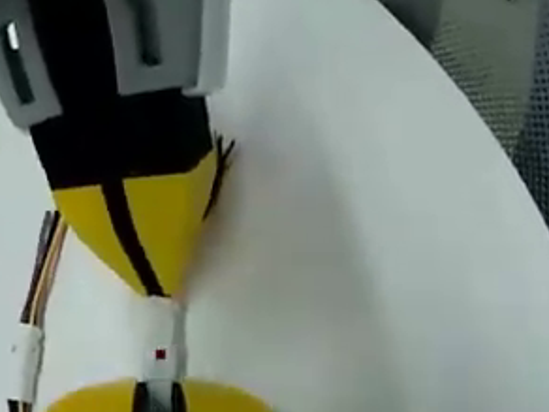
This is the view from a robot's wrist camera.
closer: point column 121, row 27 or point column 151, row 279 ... point column 121, row 27
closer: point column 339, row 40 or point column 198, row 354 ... point column 198, row 354
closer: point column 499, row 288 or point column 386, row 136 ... point column 499, row 288
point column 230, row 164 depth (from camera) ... 17 cm
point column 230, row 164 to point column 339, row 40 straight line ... 9 cm
